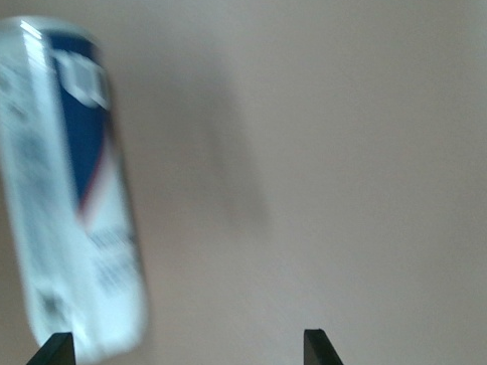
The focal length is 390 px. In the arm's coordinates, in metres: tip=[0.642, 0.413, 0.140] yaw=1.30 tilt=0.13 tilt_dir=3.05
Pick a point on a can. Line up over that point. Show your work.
Can: at (48, 99)
Spot straight below the gripper: (204, 274)
Error right in the image: about -0.084 m
Error up in the image: about 0.117 m
Image right, in the arm's axes = (cos(yaw), sin(yaw)) = (cos(1.30), sin(1.30)) = (0.267, 0.964)
Image up, in the arm's axes = (-sin(yaw), cos(yaw)) = (-0.964, 0.267)
Move = error right * image right + error up * image up = -0.084 * (0.267, 0.964) + 0.117 * (-0.964, 0.267) = (-0.135, -0.050) m
Target = tip + move = (0.642, 0.413) + (-0.135, -0.050) = (0.507, 0.363) m
Length of the move = sqrt((-0.135)^2 + (-0.050)^2) = 0.144 m
Lined up already (within 0.02 m)? 0.144 >= 0.02, so no
